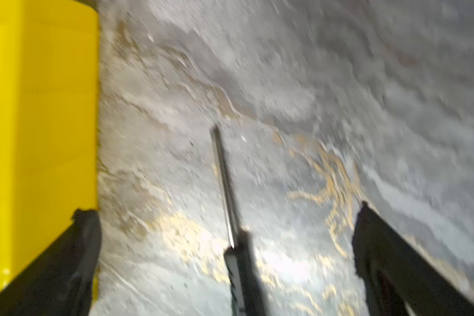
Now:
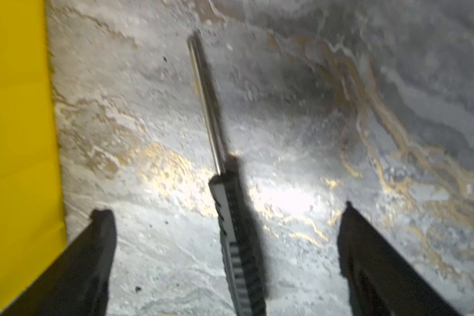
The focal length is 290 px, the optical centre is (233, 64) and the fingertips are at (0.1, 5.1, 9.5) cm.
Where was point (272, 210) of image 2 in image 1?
[275, 280]
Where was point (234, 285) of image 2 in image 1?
out of view
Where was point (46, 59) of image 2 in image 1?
[95, 135]
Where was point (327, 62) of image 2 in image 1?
[320, 158]
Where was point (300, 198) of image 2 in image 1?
[299, 272]
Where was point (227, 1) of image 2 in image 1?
[242, 103]
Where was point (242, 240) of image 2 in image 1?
[250, 307]
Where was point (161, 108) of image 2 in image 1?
[186, 183]
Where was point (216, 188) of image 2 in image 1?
[230, 258]
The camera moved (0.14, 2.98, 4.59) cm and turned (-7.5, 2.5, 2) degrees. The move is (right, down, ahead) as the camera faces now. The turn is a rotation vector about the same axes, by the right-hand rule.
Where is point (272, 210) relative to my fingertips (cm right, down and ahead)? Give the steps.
In image 1: (275, 280)
Lens distortion: small, but non-square pixels can throw off triangulation
Depth by eye ≈ 15.7 cm
Right of the camera ≈ 2.1 cm
Down from the camera ≈ 7.3 cm
Offset = (right, down, depth) − fingertips = (2.1, 7.3, 15.7) − (0.1, 5.1, 9.5) = (2.0, 2.2, 6.2) cm
Between the fingers? no
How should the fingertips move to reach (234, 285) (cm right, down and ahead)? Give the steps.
In image 1: out of view, so can't triangulate
Depth by eye ≈ 15.2 cm
Right of the camera ≈ 0.1 cm
Down from the camera ≈ 10.8 cm
Offset = (right, down, depth) − fingertips = (0.1, 10.8, 15.2) − (0.1, 5.1, 9.5) = (0.0, 5.7, 5.7) cm
Between the fingers? no
